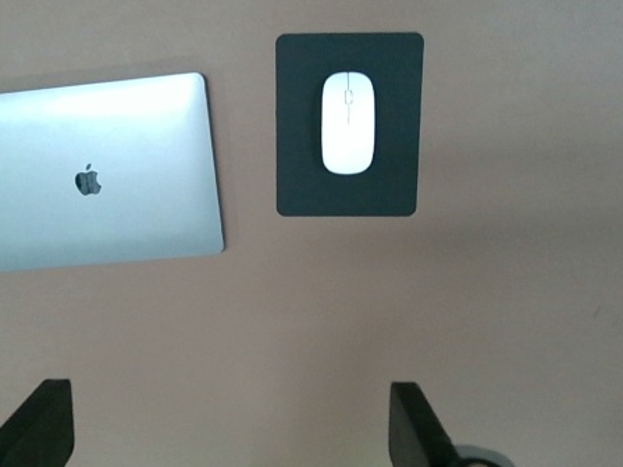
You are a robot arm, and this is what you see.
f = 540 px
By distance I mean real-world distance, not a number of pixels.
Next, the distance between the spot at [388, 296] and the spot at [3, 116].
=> about 50.7 cm
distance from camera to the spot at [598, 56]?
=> about 61.5 cm
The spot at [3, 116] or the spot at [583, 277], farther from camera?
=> the spot at [583, 277]
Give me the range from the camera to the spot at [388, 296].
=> about 67.6 cm
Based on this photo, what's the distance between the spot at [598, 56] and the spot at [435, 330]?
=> about 36.5 cm
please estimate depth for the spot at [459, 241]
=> about 66.2 cm
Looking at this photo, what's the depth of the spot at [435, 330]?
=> about 69.0 cm
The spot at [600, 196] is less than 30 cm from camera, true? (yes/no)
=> no
